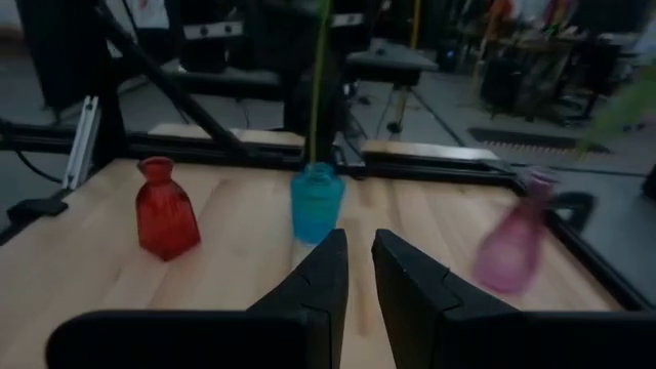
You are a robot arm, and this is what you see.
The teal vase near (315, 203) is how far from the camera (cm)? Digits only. 39.8
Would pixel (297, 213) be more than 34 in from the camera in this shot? no
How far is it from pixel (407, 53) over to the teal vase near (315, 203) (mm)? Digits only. 778
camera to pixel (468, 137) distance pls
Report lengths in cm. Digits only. 326.2
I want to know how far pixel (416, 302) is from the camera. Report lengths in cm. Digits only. 6.7
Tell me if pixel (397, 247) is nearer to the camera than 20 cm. yes
